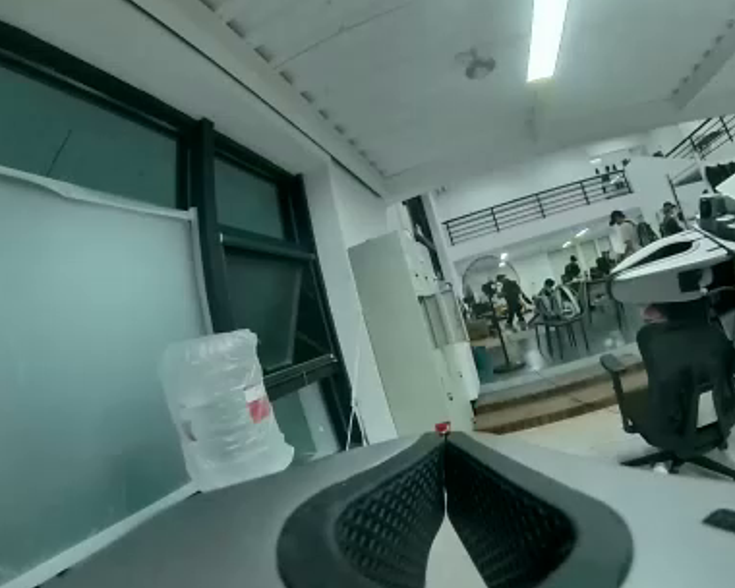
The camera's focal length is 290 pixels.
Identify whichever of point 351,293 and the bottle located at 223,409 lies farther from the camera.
point 351,293
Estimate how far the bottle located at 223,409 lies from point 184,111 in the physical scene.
~1.53m
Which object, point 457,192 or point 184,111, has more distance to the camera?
point 457,192
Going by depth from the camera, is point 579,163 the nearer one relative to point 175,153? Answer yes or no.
no
